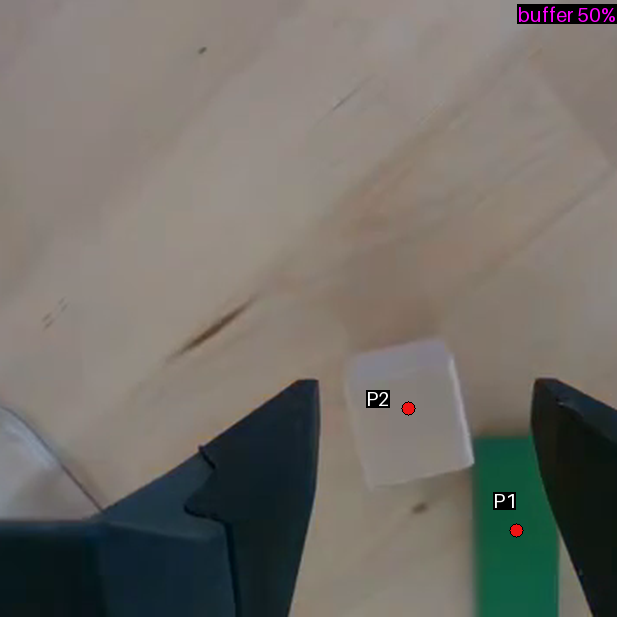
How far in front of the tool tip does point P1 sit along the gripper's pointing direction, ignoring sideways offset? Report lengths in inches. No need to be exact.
2in
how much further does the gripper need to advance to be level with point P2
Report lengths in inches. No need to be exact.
2in
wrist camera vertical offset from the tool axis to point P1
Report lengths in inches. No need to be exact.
3in down
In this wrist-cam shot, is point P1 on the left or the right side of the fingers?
right
